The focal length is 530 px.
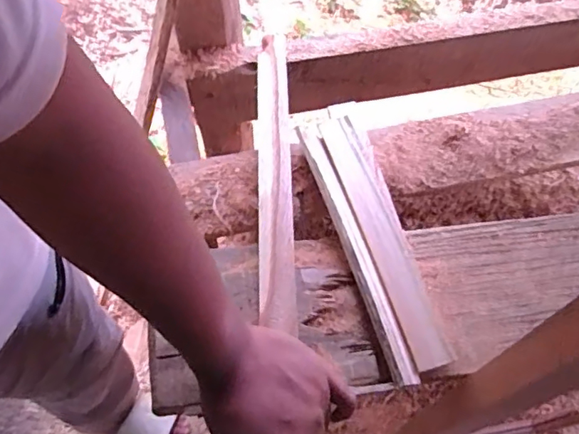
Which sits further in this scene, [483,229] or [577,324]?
[483,229]

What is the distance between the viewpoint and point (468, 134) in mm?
612

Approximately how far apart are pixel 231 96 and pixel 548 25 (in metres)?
0.45

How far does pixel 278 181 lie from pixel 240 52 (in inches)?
9.13

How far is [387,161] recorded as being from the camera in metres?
0.60

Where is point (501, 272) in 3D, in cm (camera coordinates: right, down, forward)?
(22.1, 5.8, 54.4)

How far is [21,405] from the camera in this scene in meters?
1.26

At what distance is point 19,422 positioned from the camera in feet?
3.99

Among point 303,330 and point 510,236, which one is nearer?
point 303,330

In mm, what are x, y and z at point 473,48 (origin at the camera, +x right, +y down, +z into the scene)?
(262, -240, 745)

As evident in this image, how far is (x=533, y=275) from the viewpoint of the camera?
0.54 m

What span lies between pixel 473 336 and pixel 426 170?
0.629ft

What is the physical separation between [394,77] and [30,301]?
565 mm

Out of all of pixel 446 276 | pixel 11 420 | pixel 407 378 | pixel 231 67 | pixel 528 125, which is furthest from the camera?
pixel 11 420

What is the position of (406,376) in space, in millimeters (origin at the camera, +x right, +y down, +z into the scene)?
(105, 143, 474)

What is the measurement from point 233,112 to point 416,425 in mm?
713

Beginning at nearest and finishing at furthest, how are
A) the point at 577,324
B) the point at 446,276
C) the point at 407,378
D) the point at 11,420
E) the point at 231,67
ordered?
1. the point at 577,324
2. the point at 407,378
3. the point at 446,276
4. the point at 231,67
5. the point at 11,420

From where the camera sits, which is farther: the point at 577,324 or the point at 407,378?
the point at 407,378

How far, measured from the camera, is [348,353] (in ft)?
1.58

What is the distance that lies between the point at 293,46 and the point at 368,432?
0.78m

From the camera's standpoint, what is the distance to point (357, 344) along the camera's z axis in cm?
48.8

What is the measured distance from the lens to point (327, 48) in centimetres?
70.2

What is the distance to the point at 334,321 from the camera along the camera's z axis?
498 mm
